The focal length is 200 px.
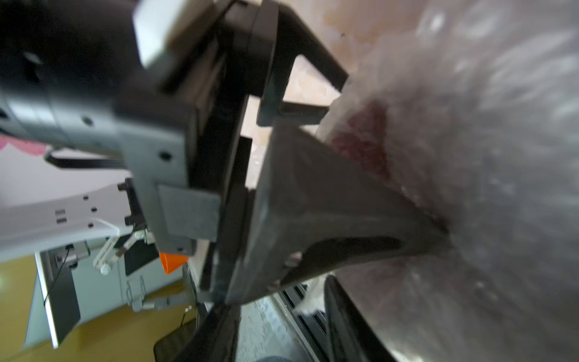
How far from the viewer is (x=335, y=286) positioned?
0.084 meters

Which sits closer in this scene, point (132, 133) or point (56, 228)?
point (132, 133)

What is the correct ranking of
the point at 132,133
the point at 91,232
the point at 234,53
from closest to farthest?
1. the point at 132,133
2. the point at 234,53
3. the point at 91,232

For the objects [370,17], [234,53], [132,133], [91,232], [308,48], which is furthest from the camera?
[91,232]

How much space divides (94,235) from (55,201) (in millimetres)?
58

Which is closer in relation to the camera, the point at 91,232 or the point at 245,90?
the point at 245,90

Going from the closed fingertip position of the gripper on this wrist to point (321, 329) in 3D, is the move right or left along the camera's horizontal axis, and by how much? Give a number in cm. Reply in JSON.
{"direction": "right", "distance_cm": 4.2}

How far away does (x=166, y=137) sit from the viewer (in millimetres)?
45

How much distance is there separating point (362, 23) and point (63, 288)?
1118mm

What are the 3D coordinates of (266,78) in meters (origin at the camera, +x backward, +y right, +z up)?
(-0.078, -0.007, 0.035)

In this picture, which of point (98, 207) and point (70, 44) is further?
point (98, 207)

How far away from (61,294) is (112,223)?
76.7 cm

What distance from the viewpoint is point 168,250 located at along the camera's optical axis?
0.257ft

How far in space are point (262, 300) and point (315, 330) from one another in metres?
0.115

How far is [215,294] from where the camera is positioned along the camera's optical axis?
0.237 feet

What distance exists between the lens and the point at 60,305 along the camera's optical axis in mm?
689

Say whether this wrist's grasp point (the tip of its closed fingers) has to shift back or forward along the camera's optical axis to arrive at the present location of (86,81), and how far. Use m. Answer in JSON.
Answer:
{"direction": "back", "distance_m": 0.038}

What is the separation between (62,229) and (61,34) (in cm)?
29.3

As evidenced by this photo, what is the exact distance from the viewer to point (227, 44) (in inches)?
2.84

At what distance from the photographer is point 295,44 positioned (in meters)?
0.113

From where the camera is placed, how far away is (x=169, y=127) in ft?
0.147

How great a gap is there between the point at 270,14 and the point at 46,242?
342 millimetres

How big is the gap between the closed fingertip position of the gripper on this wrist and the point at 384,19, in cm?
16.3

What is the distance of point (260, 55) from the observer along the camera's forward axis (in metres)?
0.073

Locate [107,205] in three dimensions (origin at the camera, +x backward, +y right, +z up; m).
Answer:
(-0.273, -0.237, -0.038)

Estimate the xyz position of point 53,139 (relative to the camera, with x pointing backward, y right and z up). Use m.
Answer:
(-0.067, -0.076, 0.011)

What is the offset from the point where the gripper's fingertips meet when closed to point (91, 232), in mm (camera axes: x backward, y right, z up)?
(-163, -246, -17)
